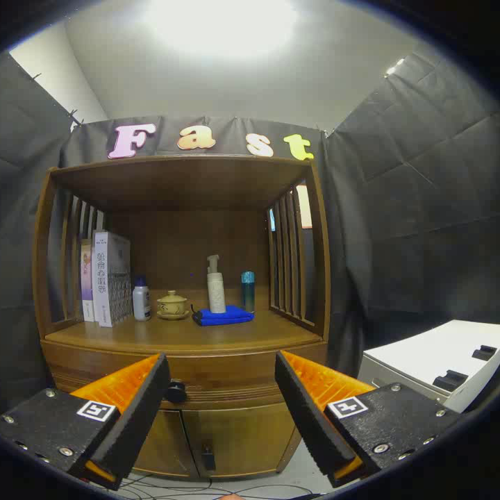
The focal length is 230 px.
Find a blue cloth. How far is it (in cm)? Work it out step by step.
Location: (235, 314)
Endpoints: (194, 318), (249, 312)
Span in pixels = √((249 - 194)² + (318 - 312)²) = 55 px
True span ≈ 13.4 cm
Distance from the camera = focal length · true span / span in pixels = 230 · 13.4 / 55 = 56.0 cm
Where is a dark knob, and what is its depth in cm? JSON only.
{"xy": [173, 394], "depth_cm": 30.0}
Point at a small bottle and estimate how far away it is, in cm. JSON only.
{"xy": [139, 294], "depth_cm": 54.6}
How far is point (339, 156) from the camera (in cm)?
121.6
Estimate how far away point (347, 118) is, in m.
1.099
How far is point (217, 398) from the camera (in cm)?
32.5
